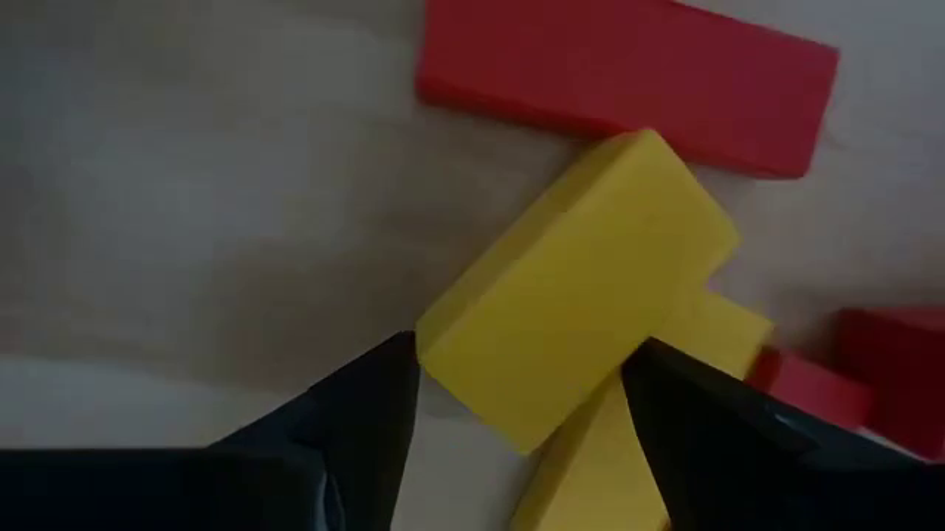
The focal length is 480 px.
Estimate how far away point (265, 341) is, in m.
0.11
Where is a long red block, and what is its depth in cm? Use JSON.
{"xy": [628, 67], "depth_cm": 9.7}
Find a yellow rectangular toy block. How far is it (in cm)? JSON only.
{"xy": [575, 301], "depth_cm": 8.6}
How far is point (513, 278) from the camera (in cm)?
8.4
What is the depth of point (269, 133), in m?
0.10
